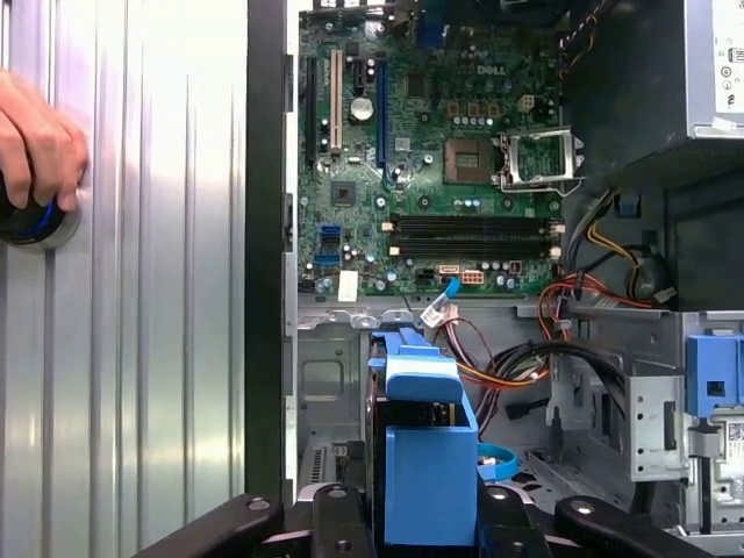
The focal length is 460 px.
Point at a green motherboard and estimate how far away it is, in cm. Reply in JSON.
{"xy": [401, 206], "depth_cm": 40.6}
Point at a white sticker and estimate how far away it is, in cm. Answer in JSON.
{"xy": [350, 278], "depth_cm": 34.4}
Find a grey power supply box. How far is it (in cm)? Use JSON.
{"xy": [655, 93], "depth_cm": 30.4}
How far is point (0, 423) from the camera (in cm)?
38.8
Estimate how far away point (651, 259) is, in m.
0.43
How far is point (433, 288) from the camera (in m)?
0.41
